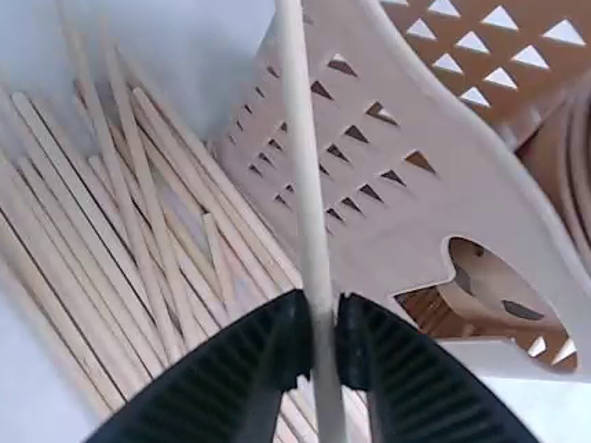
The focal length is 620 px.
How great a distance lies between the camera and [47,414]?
0.238 m

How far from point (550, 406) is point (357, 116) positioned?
0.211m

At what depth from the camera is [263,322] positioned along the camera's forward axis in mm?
121

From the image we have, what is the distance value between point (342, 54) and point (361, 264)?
3.66 inches

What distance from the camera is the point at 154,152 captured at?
263mm

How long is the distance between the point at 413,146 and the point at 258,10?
0.572 ft

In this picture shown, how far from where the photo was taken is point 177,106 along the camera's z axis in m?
0.275

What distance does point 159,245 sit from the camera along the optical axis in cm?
25.7

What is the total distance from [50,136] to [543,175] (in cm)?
19.4

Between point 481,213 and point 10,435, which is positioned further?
point 10,435

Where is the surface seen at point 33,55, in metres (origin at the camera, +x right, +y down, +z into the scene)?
(-0.105, -0.067, 0.263)

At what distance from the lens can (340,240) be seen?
223 mm

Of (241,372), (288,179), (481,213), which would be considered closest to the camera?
(241,372)

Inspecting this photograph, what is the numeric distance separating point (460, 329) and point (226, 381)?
0.132 meters

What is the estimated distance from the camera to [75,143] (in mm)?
258

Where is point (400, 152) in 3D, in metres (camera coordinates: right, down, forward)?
(0.027, -0.018, 0.157)

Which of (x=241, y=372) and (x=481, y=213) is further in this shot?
(x=481, y=213)

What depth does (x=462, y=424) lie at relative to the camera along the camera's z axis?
0.299 ft

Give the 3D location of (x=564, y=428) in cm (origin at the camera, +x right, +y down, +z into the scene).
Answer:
(13.2, 10.2, 29.7)

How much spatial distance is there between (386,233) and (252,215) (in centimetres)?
9.0

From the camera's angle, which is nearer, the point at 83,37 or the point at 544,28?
the point at 544,28

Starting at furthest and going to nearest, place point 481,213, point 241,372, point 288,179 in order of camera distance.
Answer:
point 288,179, point 481,213, point 241,372

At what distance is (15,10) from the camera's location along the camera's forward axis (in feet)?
0.868
